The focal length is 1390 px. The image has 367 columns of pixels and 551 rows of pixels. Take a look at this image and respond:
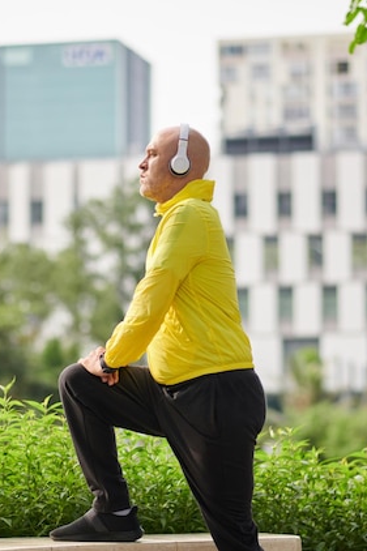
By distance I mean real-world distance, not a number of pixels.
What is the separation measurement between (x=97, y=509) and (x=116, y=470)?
0.17 meters

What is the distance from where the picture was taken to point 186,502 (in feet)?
19.1

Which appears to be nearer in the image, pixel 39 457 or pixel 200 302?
pixel 200 302

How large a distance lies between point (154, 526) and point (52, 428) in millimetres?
704

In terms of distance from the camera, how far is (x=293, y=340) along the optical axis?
77.5m

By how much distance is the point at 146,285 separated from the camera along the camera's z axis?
15.5 ft

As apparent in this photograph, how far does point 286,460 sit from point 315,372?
6366cm

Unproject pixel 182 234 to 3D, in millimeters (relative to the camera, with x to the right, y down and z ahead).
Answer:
(-5, -142, 4794)

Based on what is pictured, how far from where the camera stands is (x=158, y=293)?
4727 millimetres

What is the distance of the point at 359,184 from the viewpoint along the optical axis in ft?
258

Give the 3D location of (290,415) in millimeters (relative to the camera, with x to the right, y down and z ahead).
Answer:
(5000, 6553, 64713)

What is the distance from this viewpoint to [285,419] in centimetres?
6476

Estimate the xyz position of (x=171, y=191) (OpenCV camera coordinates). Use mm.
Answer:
(-43, -305, 5037)

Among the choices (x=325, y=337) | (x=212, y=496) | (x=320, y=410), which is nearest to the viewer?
(x=212, y=496)

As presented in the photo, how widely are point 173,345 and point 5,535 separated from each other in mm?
1178

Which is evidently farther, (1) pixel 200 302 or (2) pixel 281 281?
(2) pixel 281 281

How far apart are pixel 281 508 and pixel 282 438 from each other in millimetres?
613

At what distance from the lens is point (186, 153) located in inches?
197

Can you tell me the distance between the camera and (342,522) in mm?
6045

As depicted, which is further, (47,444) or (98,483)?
(47,444)

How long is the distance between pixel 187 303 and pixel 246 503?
28.2 inches

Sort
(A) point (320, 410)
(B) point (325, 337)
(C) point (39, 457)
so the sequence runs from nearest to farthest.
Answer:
(C) point (39, 457) → (A) point (320, 410) → (B) point (325, 337)

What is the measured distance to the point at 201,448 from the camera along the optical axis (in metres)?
4.72
